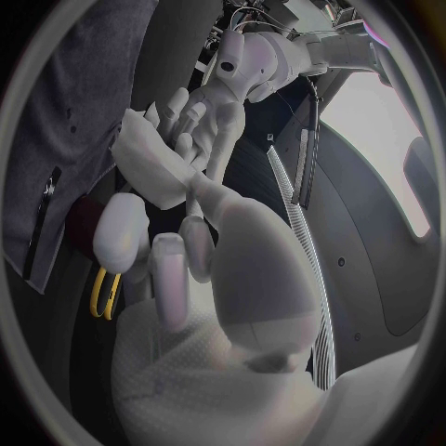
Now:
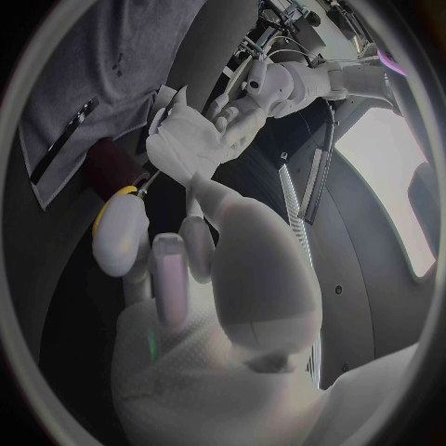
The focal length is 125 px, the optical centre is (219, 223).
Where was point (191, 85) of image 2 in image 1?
[161, 98]
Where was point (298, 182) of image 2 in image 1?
[288, 161]
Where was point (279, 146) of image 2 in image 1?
[263, 128]
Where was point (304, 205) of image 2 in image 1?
[297, 188]
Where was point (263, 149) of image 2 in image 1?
[248, 135]
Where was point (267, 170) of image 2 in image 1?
[255, 156]
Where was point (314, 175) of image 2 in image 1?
[303, 157]
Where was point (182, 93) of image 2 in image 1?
[152, 110]
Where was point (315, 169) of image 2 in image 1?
[303, 151]
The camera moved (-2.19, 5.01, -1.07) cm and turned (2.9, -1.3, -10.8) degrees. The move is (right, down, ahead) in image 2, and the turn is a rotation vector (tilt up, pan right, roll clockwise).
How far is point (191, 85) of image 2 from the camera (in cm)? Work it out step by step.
In image 1: (161, 98)
Lens distortion: too large to triangulate
Estimated depth ≈ 33.4 cm
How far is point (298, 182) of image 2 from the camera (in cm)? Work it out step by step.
In image 1: (288, 161)
Lens distortion: too large to triangulate
Estimated depth ≈ 170.9 cm
